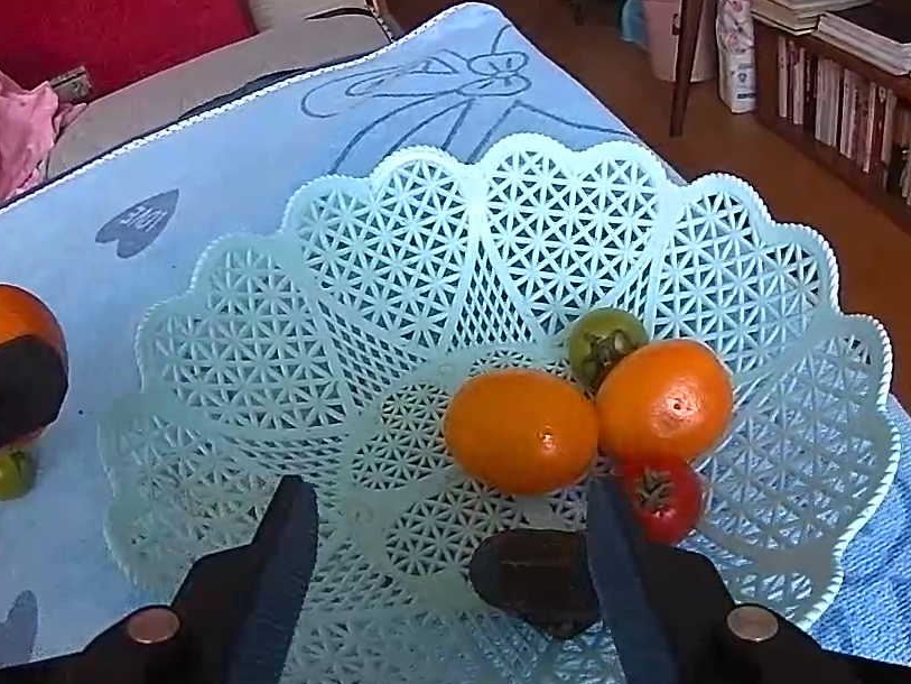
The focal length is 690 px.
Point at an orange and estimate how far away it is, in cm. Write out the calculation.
Pixel: (519, 434)
Edge pixels: (444, 432), (596, 432)
Size in the image = 596 − 444 = 152 px
Physical size ≈ 4.5 cm
Distance from the camera = focal length × physical size / size in the image = 690 × 4.5 / 152 = 20.4 cm
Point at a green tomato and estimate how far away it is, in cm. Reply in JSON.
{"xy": [600, 338], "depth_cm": 21.5}
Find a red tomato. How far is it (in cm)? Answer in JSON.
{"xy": [662, 489], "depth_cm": 16.8}
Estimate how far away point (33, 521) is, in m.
0.248
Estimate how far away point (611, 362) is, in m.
0.211
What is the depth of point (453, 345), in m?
0.260
